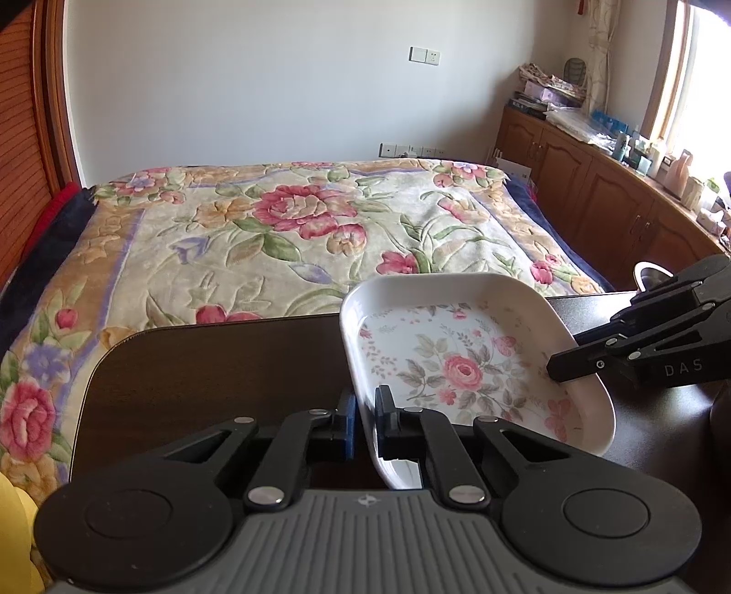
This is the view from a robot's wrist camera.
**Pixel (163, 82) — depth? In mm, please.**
roughly 1138 mm

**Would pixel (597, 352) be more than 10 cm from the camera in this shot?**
yes

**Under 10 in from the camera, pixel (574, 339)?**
yes

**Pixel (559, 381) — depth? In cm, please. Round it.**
roughly 18 cm

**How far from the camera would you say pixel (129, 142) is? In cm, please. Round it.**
roughly 128 cm

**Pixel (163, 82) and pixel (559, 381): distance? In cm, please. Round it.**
roughly 190 cm

